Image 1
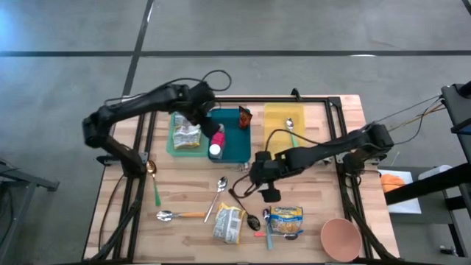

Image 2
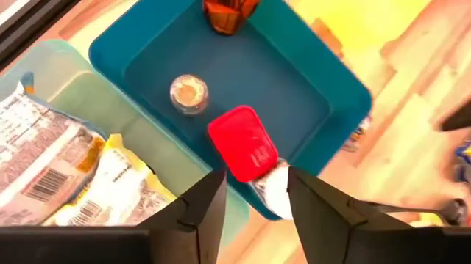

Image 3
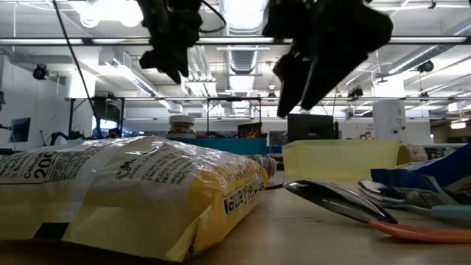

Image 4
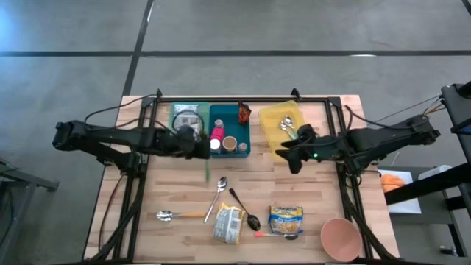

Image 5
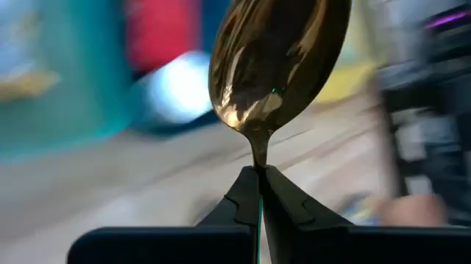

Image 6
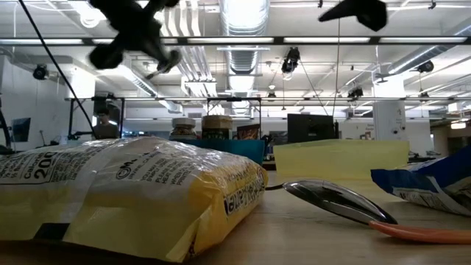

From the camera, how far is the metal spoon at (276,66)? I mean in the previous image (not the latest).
The camera sees the metal spoon at (276,66) at a depth of 102 mm.
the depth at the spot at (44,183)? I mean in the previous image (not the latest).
In camera coordinates, the spot at (44,183) has a depth of 205 mm.
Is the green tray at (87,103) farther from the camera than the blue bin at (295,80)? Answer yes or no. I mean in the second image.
no
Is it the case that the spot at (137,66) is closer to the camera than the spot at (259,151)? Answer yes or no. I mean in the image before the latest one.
no
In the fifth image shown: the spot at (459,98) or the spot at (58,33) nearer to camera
Between the spot at (58,33) and the spot at (459,98), the nearer to the camera turns out to be the spot at (58,33).
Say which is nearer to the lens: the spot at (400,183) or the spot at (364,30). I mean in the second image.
Comparing the spot at (400,183) and the spot at (364,30), the smaller distance from the camera belongs to the spot at (364,30).
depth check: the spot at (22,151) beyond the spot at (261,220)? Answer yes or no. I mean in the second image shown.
no
